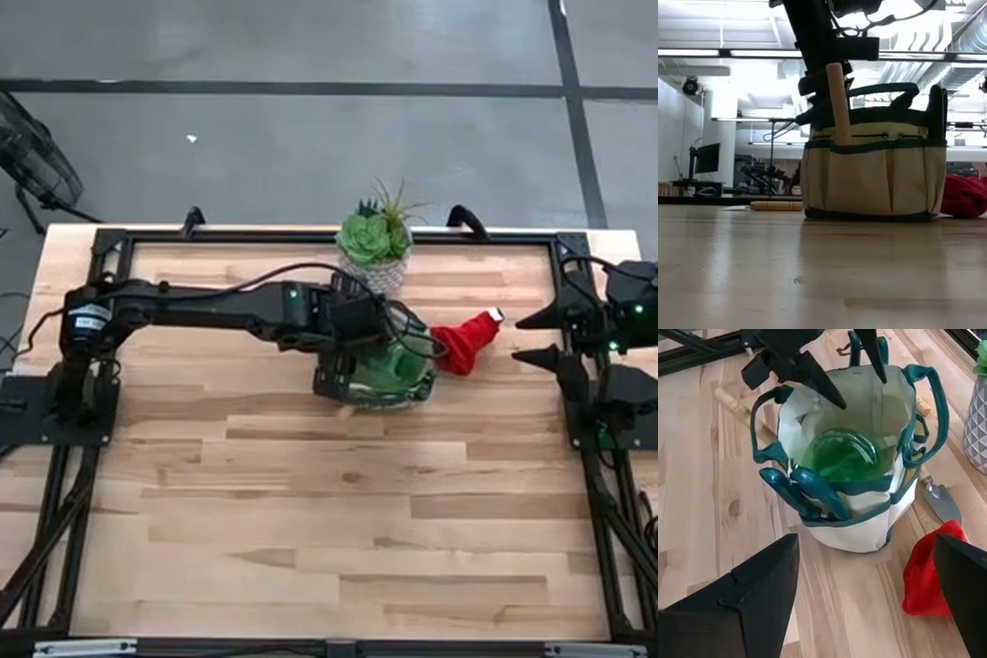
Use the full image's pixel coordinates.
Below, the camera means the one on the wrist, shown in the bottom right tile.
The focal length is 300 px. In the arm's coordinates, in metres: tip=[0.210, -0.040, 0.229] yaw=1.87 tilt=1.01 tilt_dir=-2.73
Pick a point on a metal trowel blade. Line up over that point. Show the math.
Metal trowel blade: at (943, 500)
Spot straight below the gripper: (895, 651)
Offset right in the picture ≈ 0.080 m
Offset up in the picture ≈ 0.175 m
Picture right, in the arm's axes = (cos(yaw), sin(yaw)) = (cos(1.87), sin(1.87)) = (-0.295, 0.956)
Picture up, in the arm's axes = (-sin(yaw), cos(yaw)) = (-0.956, -0.295)
Move = offset right * picture right + offset up * picture up = 0.080 * (-0.295, 0.956) + 0.175 * (-0.956, -0.295) = (-0.191, 0.025) m
Target = tip + move = (0.210, -0.040) + (-0.191, 0.025) = (0.019, -0.015) m
Distance to move = sqrt((-0.191)^2 + 0.025^2) = 0.193 m
Lined up before moving (within 0.02 m)? 0.193 >= 0.02, so no
